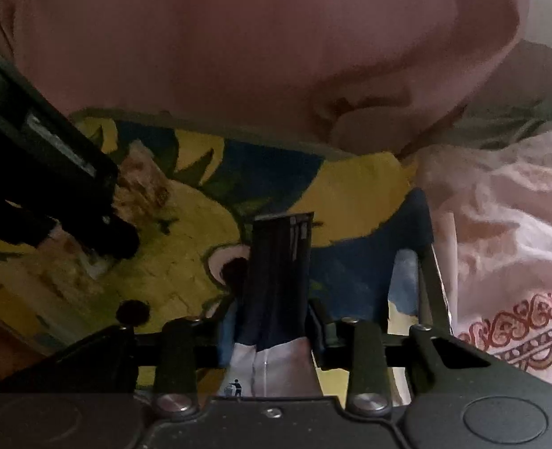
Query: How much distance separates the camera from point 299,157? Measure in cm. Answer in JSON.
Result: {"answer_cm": 31.3}
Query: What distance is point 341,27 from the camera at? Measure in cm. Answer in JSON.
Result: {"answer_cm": 36.9}
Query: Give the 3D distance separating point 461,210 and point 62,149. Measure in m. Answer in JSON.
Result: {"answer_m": 0.298}
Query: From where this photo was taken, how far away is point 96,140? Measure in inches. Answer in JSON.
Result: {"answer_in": 12.6}
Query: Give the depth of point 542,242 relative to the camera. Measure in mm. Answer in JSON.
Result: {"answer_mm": 212}
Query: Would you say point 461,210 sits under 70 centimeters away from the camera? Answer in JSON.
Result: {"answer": true}
